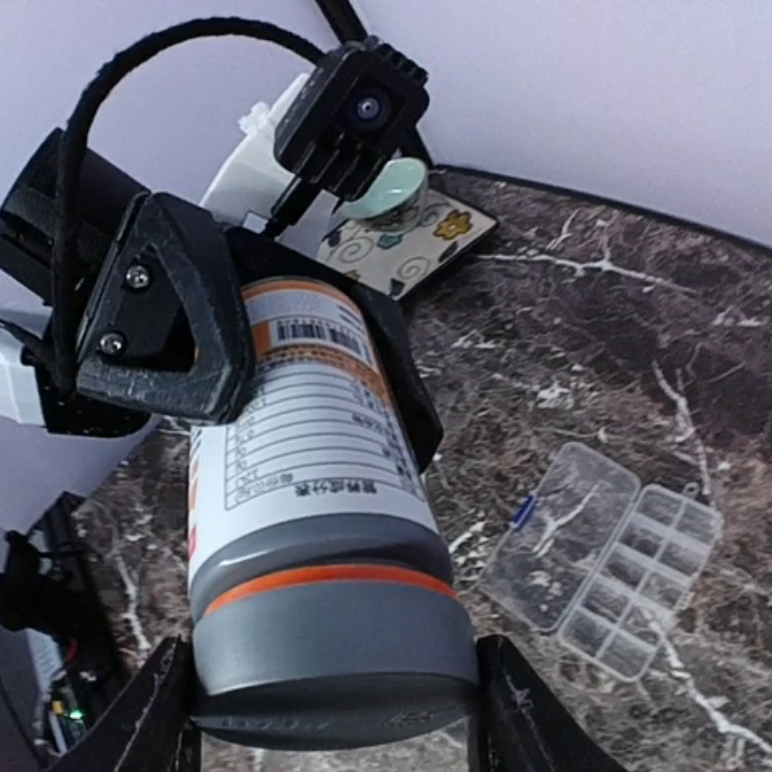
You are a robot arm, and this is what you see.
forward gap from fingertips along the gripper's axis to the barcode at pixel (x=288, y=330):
58 mm
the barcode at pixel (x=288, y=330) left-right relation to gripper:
Left
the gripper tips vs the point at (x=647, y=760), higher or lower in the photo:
Higher
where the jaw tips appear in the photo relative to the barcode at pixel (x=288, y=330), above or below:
Below
